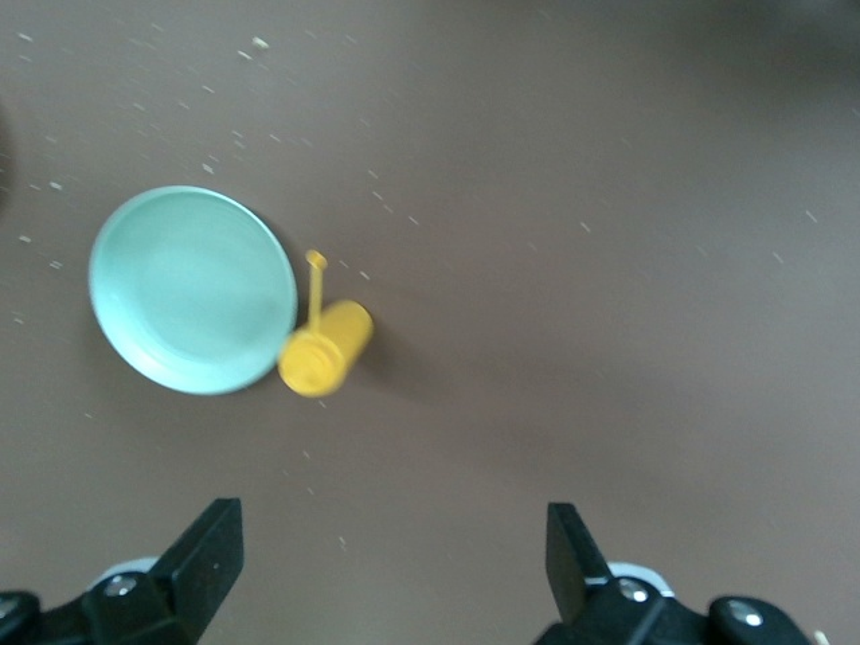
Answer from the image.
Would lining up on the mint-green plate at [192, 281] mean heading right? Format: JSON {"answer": false}
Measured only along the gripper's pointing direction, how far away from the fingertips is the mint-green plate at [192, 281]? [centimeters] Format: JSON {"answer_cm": 35.8}
